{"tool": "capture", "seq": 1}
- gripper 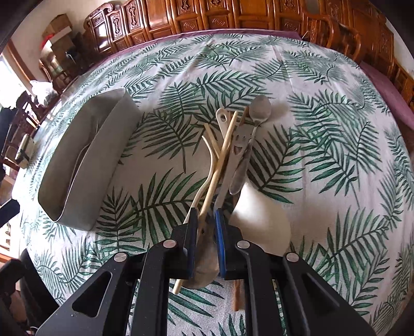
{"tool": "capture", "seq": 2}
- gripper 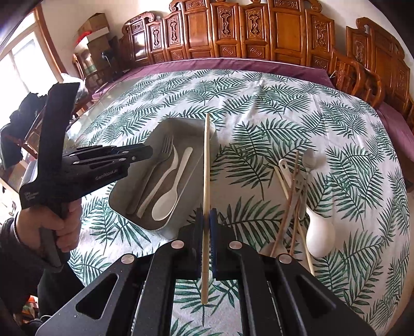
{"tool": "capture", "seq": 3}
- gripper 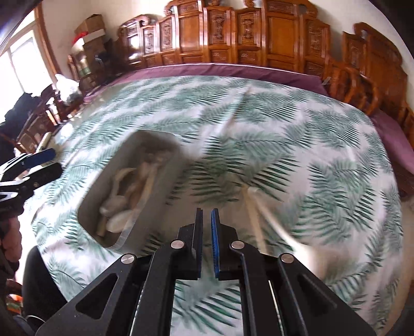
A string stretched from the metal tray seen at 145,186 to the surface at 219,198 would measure one hundred thirty millimetres.
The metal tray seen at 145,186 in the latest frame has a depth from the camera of two hundred sixty-eight millimetres.
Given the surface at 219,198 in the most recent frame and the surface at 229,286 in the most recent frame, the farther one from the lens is the surface at 219,198 in the most recent frame.
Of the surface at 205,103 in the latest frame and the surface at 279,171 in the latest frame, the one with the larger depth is the surface at 205,103 in the latest frame.
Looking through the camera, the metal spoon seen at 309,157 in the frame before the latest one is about two hundred forty-six millimetres away.
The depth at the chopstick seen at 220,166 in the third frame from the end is one hundred fifty millimetres.
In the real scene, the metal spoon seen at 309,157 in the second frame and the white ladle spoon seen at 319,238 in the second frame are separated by one hundred forty-six millimetres, point to point.
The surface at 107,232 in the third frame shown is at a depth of two hundred twenty-three millimetres.
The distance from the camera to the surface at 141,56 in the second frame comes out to one thousand two hundred fifty-eight millimetres.
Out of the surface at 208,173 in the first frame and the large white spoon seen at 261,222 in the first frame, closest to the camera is the large white spoon seen at 261,222 in the first frame.
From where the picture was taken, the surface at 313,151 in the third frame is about two hundred seventy millimetres away.
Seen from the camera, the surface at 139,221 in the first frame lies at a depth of one hundred fifty-five millimetres.
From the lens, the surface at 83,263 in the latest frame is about one hundred ninety millimetres away.
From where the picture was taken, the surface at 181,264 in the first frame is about sixty-nine millimetres away.
